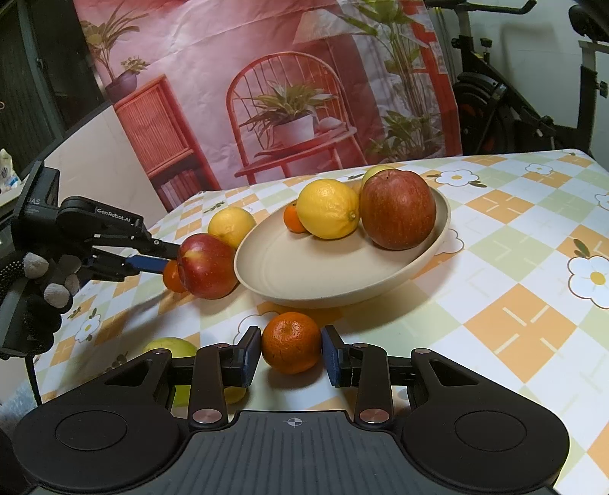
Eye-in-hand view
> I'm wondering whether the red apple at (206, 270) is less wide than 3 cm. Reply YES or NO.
NO
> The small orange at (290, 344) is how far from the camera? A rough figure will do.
13 cm
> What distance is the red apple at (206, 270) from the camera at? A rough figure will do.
24 cm
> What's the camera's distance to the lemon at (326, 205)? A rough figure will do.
23 cm
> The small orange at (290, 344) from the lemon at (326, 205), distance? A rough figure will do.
14 cm
